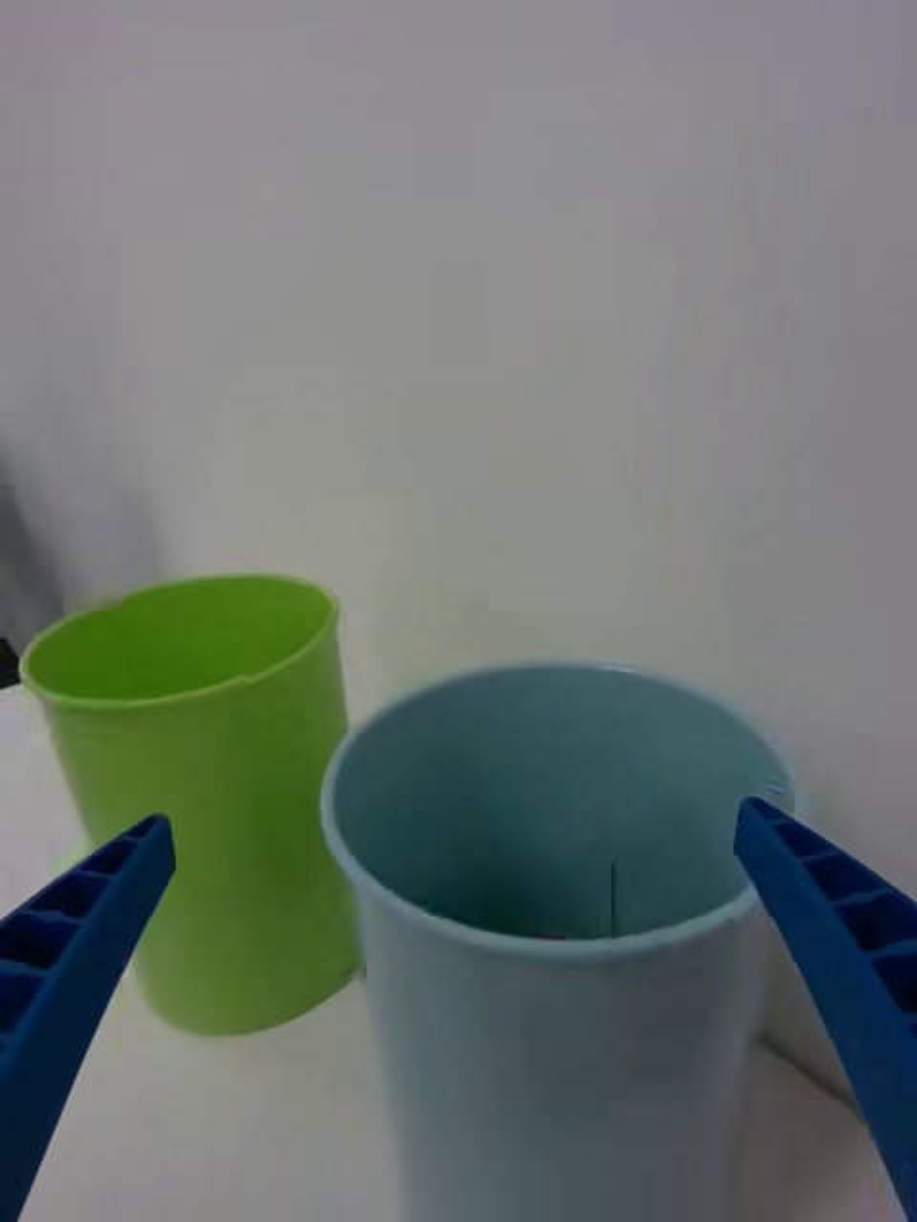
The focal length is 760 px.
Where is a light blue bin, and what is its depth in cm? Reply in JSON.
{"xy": [553, 955], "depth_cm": 19.3}
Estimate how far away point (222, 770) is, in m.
0.358
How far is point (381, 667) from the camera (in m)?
0.621
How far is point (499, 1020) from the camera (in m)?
0.212
